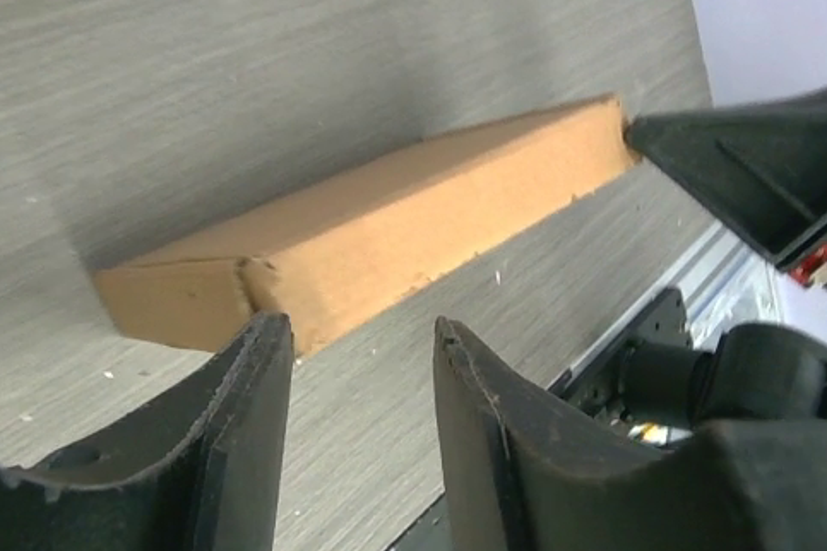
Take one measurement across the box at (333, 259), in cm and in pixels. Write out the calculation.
Real size ≈ 21.2 cm
Edges: (143, 338), (621, 141)
Apparent size = √((621 - 143)² + (338 - 141)²) = 517 px
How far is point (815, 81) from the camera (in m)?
0.61
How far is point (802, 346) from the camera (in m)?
0.42
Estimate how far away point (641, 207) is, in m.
0.55
